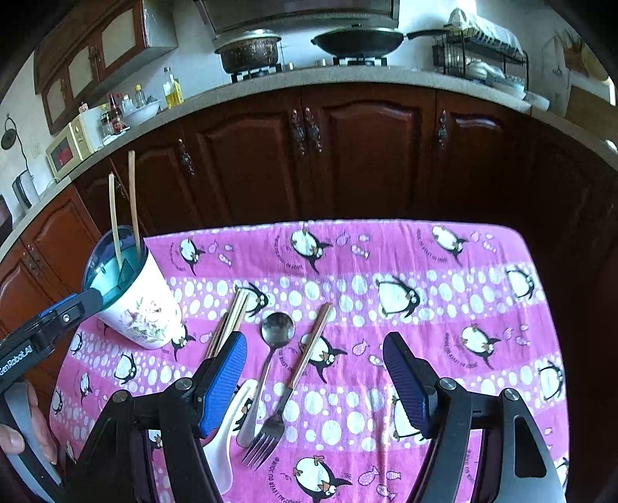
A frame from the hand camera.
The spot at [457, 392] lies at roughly 6 centimeters from the camera.
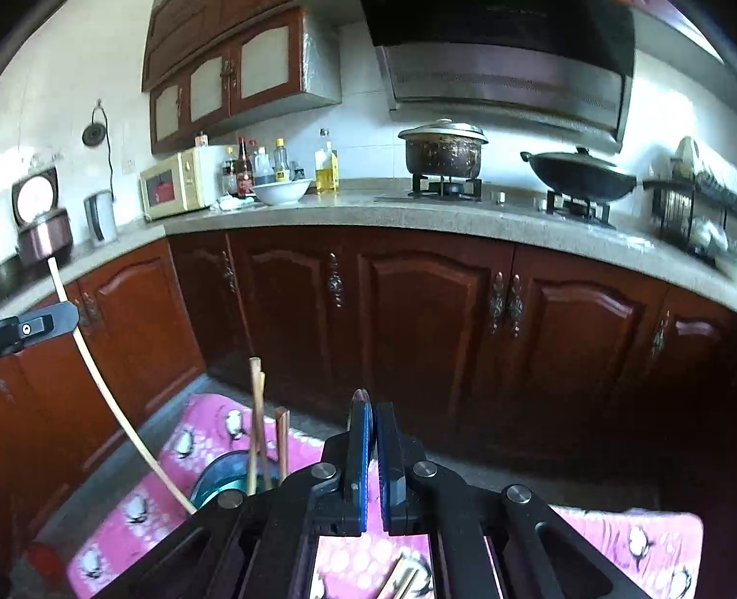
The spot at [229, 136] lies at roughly 133 centimeters from the camera.
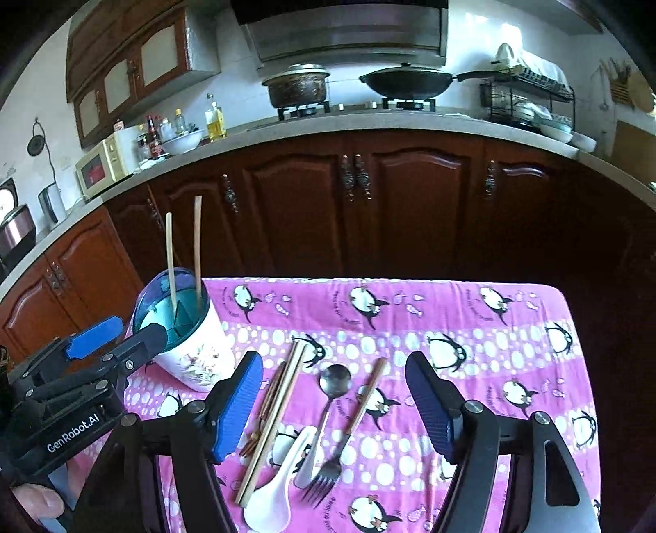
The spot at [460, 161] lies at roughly 59 centimeters from the camera.
